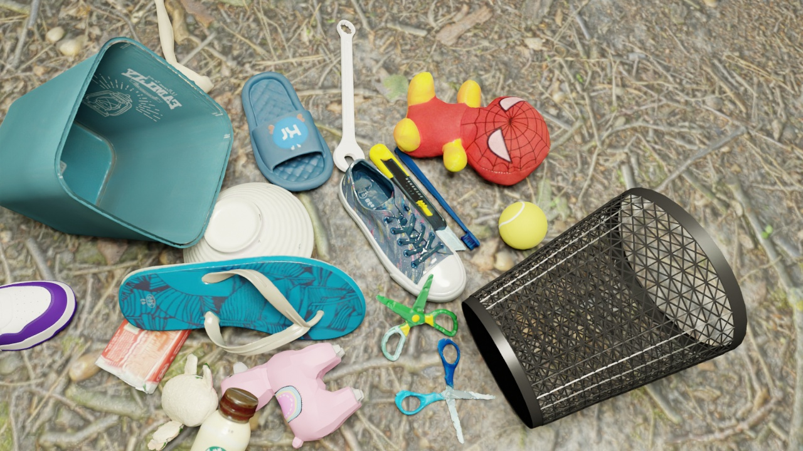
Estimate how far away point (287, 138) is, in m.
0.80
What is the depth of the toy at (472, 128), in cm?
81.7
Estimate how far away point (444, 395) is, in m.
0.72
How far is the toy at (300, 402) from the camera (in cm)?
69.2
